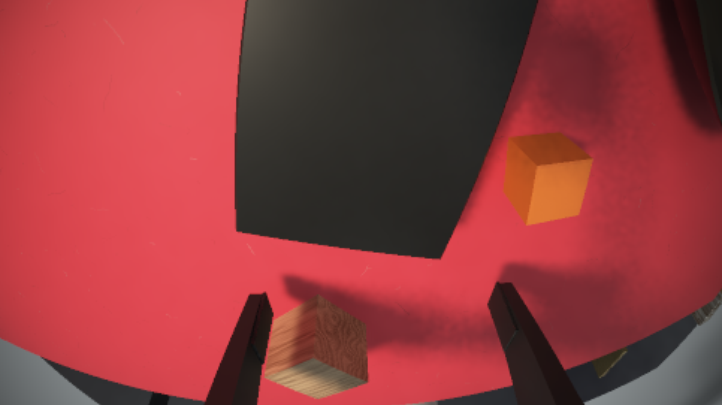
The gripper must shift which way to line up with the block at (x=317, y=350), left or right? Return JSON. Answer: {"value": "left"}
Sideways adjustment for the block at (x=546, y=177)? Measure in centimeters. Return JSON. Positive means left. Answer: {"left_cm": -4.9}
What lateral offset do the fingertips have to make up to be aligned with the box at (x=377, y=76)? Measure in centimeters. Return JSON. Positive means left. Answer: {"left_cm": 0.7}
